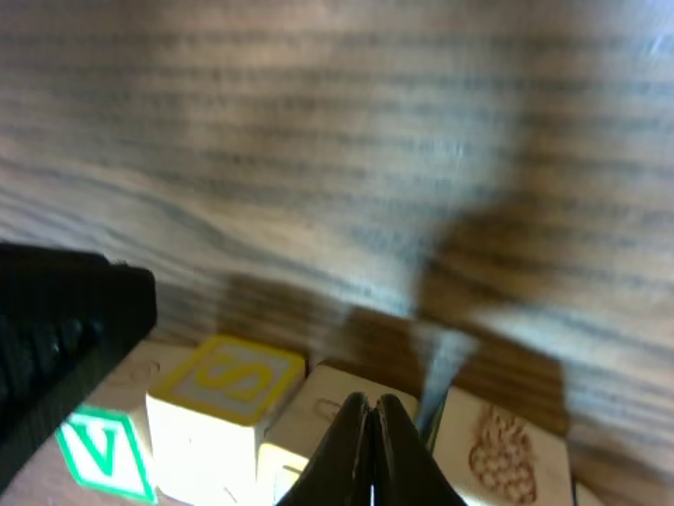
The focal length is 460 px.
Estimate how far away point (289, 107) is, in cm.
10.1
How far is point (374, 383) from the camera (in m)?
0.12
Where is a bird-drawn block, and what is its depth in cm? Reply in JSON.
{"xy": [215, 401], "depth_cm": 10.6}
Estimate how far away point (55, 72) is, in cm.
11.8
